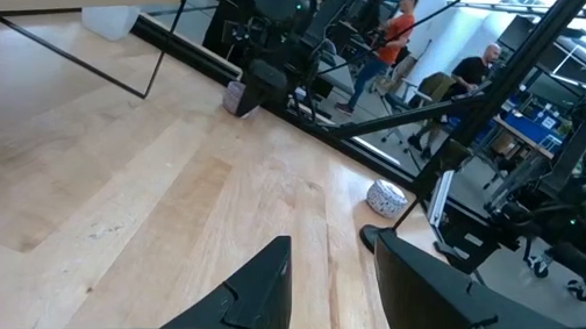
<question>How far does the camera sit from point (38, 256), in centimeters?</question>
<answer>24.4 cm</answer>
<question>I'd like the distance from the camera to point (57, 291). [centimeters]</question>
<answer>23.0 cm</answer>
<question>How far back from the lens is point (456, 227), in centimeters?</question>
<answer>83.2 cm</answer>
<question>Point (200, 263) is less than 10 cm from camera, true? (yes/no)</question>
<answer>No</answer>
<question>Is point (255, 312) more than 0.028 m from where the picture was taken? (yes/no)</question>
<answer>Yes</answer>
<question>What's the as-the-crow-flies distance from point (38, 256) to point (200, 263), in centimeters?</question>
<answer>11.6 cm</answer>
